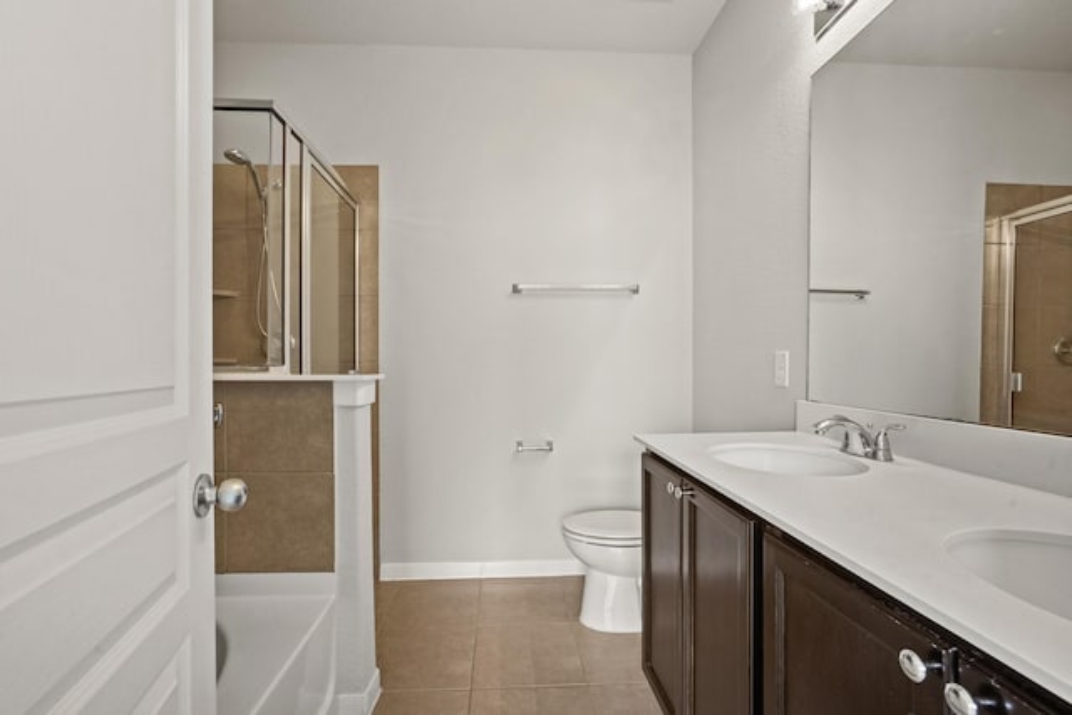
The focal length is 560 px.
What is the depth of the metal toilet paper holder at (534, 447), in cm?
277.3
